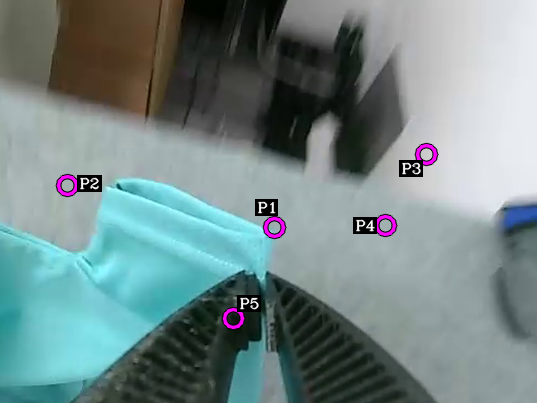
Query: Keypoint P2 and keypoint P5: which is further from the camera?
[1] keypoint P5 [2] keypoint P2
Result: [2]
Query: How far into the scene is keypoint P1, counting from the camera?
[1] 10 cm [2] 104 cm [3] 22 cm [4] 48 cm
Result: [4]
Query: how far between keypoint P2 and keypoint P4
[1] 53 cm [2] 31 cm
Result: [2]
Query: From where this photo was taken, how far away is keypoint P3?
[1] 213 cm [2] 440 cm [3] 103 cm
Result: [3]
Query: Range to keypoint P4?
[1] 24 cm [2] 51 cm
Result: [2]
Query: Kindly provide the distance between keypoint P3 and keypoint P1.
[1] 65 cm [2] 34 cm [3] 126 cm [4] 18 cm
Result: [1]
